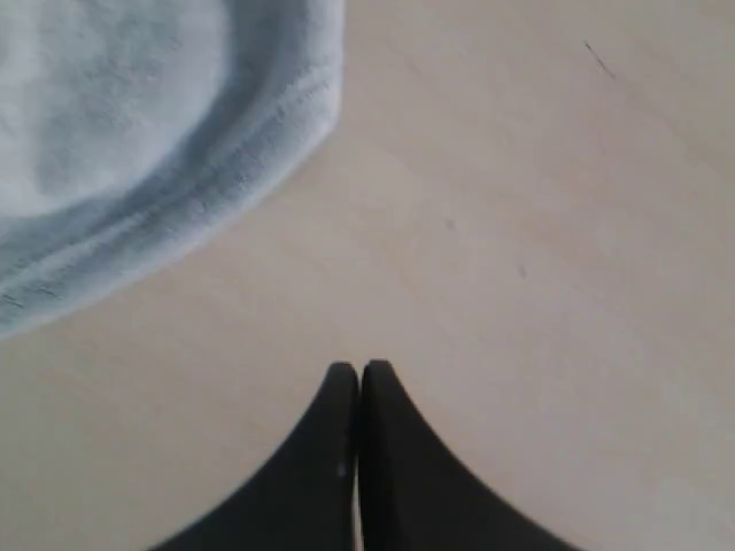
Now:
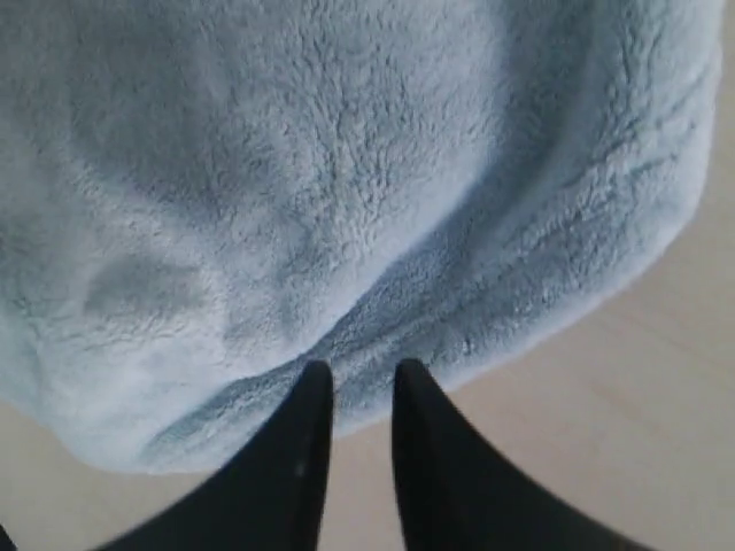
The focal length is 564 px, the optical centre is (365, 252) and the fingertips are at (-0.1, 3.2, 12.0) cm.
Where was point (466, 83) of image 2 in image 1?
[212, 31]
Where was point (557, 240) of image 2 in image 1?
[269, 126]
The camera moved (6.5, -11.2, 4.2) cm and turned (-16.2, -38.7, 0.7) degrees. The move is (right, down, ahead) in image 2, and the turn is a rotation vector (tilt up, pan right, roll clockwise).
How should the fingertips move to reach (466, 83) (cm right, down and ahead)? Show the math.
Same point in image 1: (212, 31)
Lens distortion: small
Corrected for the turn = (212, 31) rotated by (16.2, 38.7, -0.7) degrees = (617, -207)
Disparity in y = -207 - 83 = -290 px
Pixels from centre = -207 - 252 = -459 px
Depth = (focal length * move down - pixels from centre * move ahead) / disparity = (564 * (-11.2) - (-459) * 4.2) / (-290) = (-6316.8 - (-1927.8)) / (-290) = -4389 / (-290) = 15.1 cm
Right of the camera = (x - centre x) * depth / focal length = (466 - 365) * 15.1 / 564 = 2.7 cm
Down from the camera = (y - centre y) * depth / focal length = (83 - 252) * 15.1 / 564 = -4.5 cm
Offset = (right, down, depth) - fingertips = (2.7, -4.5, 15.1) - (-0.1, 3.2, 12.0) = (2.8, -7.7, 3.1) cm
Between the fingers? no
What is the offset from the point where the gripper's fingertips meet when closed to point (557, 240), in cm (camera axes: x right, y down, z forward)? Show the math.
Same point in image 1: (269, 126)
Lens distortion: small
Corrected for the turn = (269, 126) rotated by (16.2, 38.7, -0.7) degrees = (692, -97)
Disparity in y = -97 - 240 = -337 px
Pixels from centre = -97 - 252 = -349 px
Depth = (focal length * move down - pixels from centre * move ahead) / disparity = (564 * (-11.2) - (-349) * 4.2) / (-337) = (-6316.8 - (-1465.8)) / (-337) = -4851 / (-337) = 14.4 cm
Right of the camera = (x - centre x) * depth / focal length = (557 - 365) * 14.4 / 564 = 4.9 cm
Down from the camera = (y - centre y) * depth / focal length = (240 - 252) * 14.4 / 564 = -0.3 cm
Offset = (right, down, depth) - fingertips = (4.9, -0.3, 14.4) - (-0.1, 3.2, 12.0) = (5.0, -3.5, 2.4) cm
Between the fingers? no
